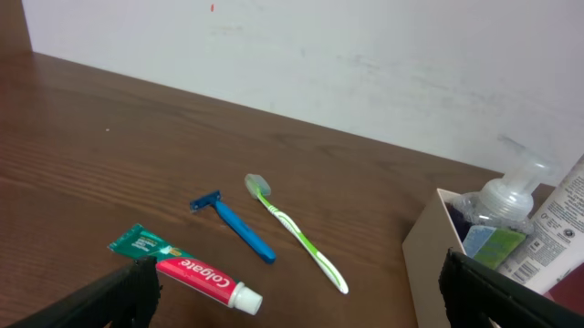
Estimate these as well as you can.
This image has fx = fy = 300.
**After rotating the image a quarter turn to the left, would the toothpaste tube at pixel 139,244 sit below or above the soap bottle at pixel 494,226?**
below

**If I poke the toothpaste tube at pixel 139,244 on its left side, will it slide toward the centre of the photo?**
yes

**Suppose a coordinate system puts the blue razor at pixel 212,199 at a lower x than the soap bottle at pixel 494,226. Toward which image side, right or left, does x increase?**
right

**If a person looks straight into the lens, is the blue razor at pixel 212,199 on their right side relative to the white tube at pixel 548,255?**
yes

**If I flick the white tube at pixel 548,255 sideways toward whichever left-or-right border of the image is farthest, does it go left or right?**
left

